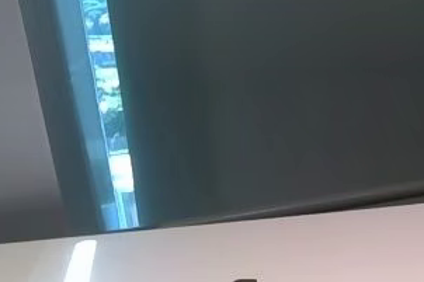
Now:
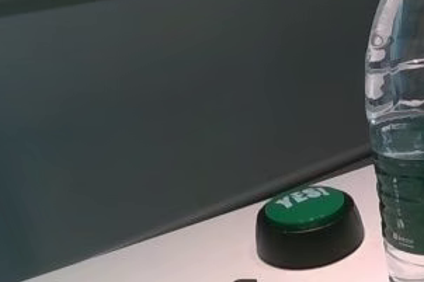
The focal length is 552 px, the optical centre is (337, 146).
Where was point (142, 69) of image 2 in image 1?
[350, 33]
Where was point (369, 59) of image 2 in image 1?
out of view
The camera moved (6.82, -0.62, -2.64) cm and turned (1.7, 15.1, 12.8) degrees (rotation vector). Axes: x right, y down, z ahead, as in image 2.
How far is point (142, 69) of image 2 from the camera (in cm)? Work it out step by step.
In image 1: (350, 33)
Lens distortion: small
Corrected for the turn = (350, 33) rotated by (-1.7, -15.1, -12.8) degrees = (179, 63)
Parallax in x = 179 - 142 = 37 px
Pixels from centre = 179 - 337 = -158 px
Depth = (focal length × move right - pixels from centre × move ahead) / parallax = (552 × 6.82 - (-158) × (-2.64)) / 37 = (3764.64 - 417.12) / 37 = 3347.52 / 37 = 90.5 cm
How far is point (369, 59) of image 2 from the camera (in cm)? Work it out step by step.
In image 1: out of view, so can't triangulate
Estimated depth ≈ 27.1 cm
